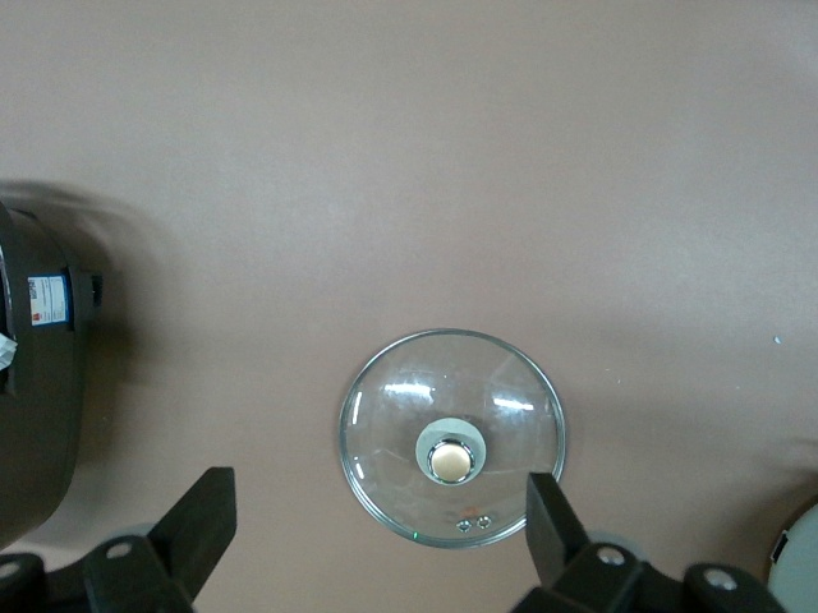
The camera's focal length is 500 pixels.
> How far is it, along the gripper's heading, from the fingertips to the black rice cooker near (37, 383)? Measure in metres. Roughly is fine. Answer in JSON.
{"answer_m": 0.28}
